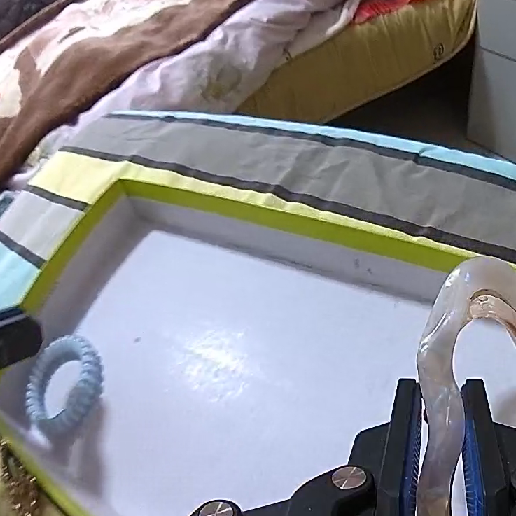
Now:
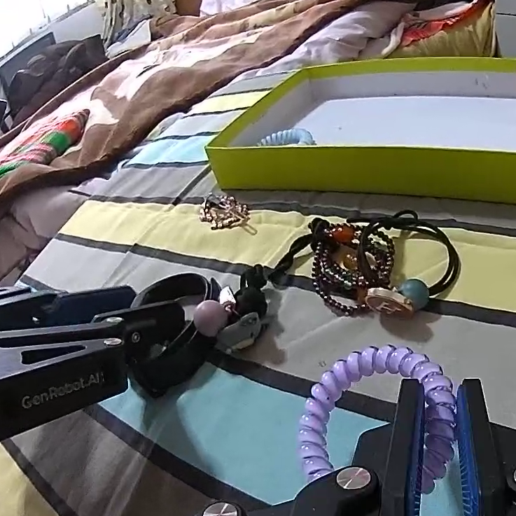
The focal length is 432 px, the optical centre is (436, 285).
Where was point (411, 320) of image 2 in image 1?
out of view
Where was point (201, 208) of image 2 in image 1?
[1, 458]
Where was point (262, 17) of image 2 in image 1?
out of view
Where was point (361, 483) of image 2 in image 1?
on the gripper
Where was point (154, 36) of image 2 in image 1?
out of view
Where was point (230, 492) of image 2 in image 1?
out of view
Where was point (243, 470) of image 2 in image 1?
out of view
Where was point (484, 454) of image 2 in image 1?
on the gripper
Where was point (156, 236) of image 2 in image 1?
out of view
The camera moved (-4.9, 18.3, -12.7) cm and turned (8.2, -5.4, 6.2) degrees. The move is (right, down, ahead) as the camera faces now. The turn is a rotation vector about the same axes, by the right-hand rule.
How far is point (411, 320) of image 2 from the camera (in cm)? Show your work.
Same point in image 1: out of view, so can't triangulate
Estimated depth ≈ 17.9 cm
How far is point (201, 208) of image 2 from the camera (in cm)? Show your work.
Same point in image 1: (1, 458)
Lens distortion: too large to triangulate
Estimated depth ≈ 25.3 cm
